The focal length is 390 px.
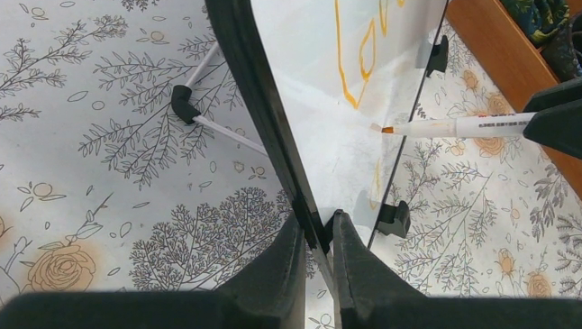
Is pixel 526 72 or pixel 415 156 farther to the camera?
pixel 526 72

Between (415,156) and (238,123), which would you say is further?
(415,156)

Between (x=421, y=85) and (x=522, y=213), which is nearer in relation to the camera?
(x=421, y=85)

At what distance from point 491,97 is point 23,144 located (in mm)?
372

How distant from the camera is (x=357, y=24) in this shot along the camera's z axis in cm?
12.6

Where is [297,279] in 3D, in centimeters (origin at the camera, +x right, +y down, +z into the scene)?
(0.2, 2.5, 8.3)

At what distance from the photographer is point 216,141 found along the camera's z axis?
249 mm

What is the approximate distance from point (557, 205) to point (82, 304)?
0.410 m

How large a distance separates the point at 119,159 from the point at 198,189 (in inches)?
1.80

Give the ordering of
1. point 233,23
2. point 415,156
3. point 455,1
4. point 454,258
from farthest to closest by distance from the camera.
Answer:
point 455,1, point 415,156, point 454,258, point 233,23

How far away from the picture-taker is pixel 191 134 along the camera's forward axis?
246mm

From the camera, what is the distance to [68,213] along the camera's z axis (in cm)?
20.8

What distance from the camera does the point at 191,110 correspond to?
243 millimetres

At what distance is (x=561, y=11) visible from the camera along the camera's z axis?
360mm

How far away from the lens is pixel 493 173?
0.327m

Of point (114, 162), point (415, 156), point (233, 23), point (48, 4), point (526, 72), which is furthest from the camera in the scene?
point (526, 72)

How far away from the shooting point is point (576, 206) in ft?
1.149

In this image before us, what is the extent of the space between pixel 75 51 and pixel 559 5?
0.422 meters

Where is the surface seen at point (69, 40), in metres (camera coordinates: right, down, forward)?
(-0.130, -0.074, 0.242)

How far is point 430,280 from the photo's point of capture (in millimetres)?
265

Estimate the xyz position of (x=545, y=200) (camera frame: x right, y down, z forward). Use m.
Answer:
(0.237, 0.034, 0.338)

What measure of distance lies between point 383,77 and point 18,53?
20.2 centimetres
